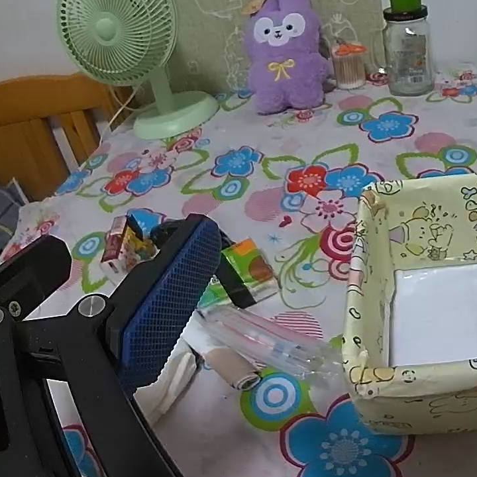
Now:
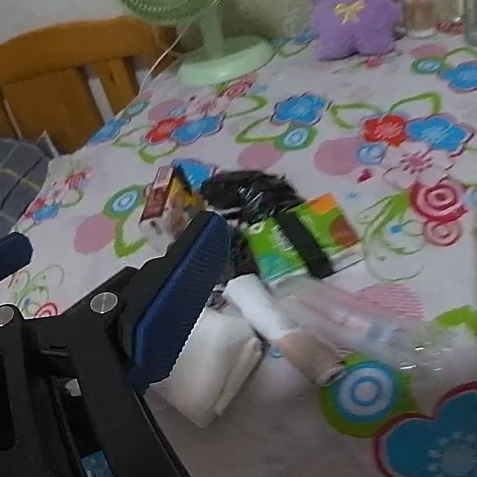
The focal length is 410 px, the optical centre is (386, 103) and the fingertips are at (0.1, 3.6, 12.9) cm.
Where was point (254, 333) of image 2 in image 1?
[190, 349]
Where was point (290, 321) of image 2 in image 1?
[216, 340]
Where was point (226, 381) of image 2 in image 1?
[169, 387]
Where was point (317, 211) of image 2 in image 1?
[239, 252]
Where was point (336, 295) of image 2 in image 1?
[254, 320]
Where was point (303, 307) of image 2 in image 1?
[227, 330]
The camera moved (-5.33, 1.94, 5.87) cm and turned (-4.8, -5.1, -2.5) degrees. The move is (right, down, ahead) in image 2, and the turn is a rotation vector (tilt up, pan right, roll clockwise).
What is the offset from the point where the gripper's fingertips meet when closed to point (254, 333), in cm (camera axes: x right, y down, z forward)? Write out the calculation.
In image 1: (190, 349)
Lens distortion: too large to triangulate
Estimated depth ≈ 22.0 cm
Right of the camera ≈ -8.3 cm
Down from the camera ≈ 14.6 cm
Offset = (right, down, depth) - fingertips = (-8.3, 14.6, 22.0) - (0.1, 3.6, 12.9) = (-8.4, 11.0, 9.1) cm
Between the fingers? no
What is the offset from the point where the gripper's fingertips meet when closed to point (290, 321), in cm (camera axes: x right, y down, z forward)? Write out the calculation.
In image 1: (216, 340)
Lens distortion: too large to triangulate
Estimated depth ≈ 21.7 cm
Right of the camera ≈ -5.8 cm
Down from the camera ≈ 13.2 cm
Offset = (right, down, depth) - fingertips = (-5.8, 13.2, 21.7) - (0.1, 3.6, 12.9) = (-5.9, 9.6, 8.8) cm
Between the fingers? no
